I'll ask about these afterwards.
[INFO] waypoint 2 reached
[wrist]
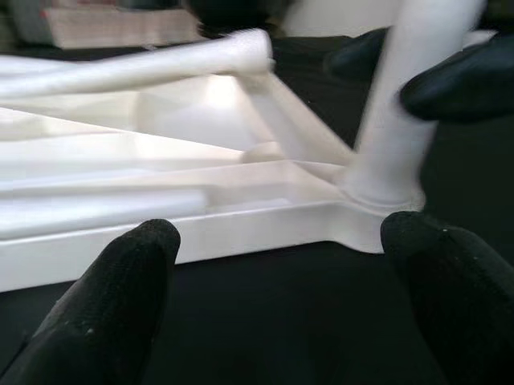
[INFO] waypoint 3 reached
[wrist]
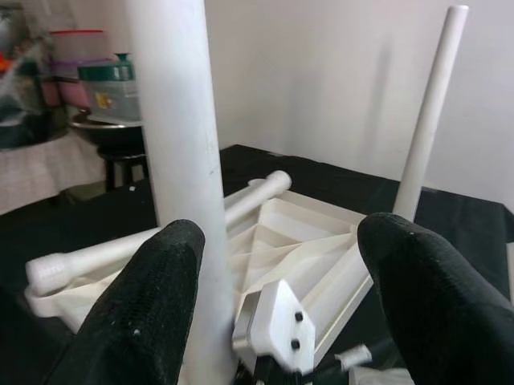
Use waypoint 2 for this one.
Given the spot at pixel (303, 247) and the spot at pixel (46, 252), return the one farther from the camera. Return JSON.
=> {"estimate": "spot at pixel (303, 247)"}
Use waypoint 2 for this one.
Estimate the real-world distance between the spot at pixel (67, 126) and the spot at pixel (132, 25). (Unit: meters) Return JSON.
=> {"estimate_m": 0.960}
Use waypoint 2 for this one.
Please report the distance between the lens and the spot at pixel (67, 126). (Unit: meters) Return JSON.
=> {"estimate_m": 0.247}
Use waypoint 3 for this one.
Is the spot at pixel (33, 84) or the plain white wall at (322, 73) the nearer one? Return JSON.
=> {"estimate": "plain white wall at (322, 73)"}
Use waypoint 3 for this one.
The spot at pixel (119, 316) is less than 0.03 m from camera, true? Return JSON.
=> {"estimate": false}
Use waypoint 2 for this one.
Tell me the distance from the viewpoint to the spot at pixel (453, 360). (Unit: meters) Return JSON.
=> {"estimate_m": 0.070}
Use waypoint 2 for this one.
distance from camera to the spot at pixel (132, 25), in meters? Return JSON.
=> {"estimate_m": 1.035}
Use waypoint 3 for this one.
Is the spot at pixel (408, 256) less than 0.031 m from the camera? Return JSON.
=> {"estimate": false}
